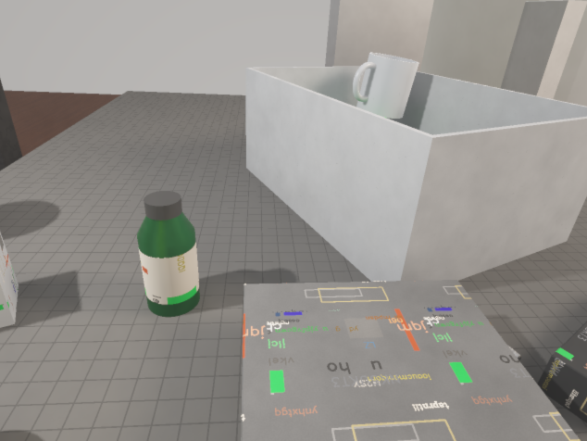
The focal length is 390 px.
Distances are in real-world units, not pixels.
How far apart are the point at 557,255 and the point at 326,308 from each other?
35.9 cm

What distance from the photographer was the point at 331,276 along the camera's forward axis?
0.423m

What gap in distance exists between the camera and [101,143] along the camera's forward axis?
770 millimetres

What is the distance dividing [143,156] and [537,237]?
0.644 meters

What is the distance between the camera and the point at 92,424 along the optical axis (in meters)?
0.263

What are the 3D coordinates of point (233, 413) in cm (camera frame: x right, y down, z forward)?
(-4.2, 13.6, 27.6)

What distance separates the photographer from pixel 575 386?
0.929 ft

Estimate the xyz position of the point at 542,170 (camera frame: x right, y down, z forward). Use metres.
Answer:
(0.264, -0.053, 0.410)

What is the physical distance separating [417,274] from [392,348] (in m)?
0.134

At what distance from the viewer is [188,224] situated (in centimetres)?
33.7

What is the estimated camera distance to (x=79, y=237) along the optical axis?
1.522ft

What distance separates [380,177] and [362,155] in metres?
0.033

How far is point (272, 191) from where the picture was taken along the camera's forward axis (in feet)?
1.999

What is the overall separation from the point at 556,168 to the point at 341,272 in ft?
0.859

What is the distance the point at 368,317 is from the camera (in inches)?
11.60

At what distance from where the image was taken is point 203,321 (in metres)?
0.354

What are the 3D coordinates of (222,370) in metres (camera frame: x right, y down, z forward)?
(-0.056, 0.118, 0.308)
